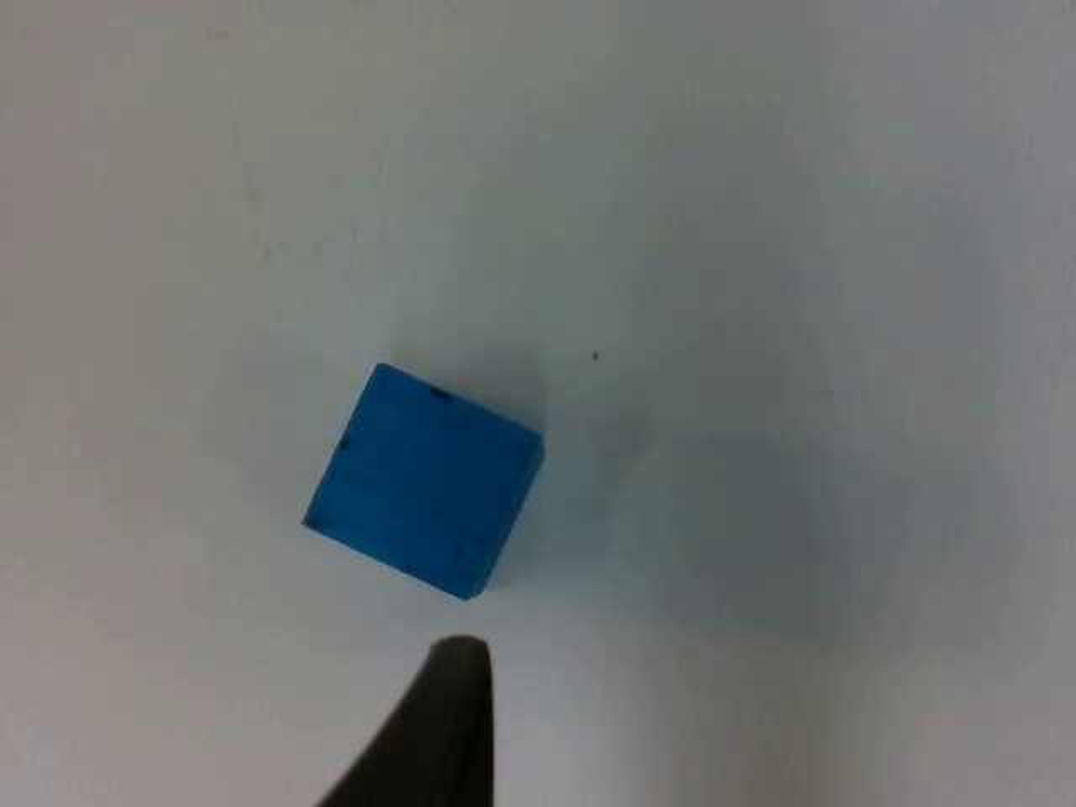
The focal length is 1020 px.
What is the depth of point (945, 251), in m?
0.325
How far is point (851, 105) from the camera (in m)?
0.332
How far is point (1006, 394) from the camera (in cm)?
31.9
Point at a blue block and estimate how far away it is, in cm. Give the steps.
Position in the image: (427, 478)
Edge pixels: (388, 563), (464, 400)
Apparent size = sqrt((464 - 388)^2 + (563 - 400)^2) = 180 px
Physical size: about 4.9 cm
Depth = focal length * physical size / apparent size = 1020 * 4.9 / 180 = 27.8 cm
